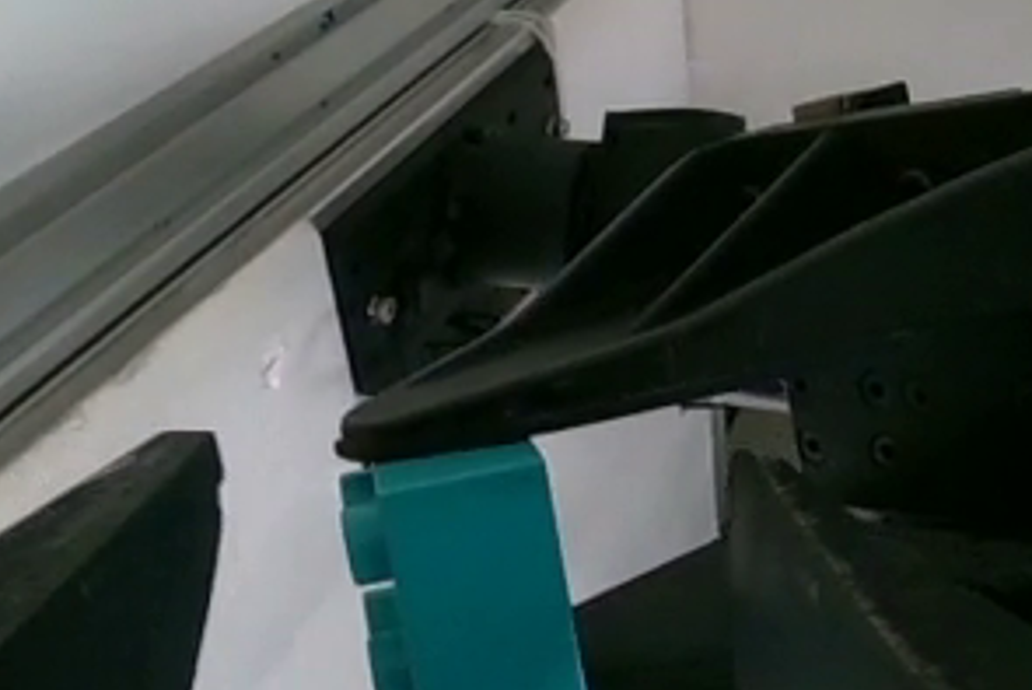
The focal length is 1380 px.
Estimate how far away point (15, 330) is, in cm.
38.6
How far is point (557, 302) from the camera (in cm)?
18.8
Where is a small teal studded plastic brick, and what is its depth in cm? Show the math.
Location: (453, 534)
Endpoints: (366, 617), (566, 581)
Size in the image = √((566 - 366)² + (617 - 581)²) = 203 px
Physical size ≈ 2.3 cm
Depth = focal length × physical size / size in the image = 1380 × 2.3 / 203 = 15.6 cm
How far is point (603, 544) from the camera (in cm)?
81.5
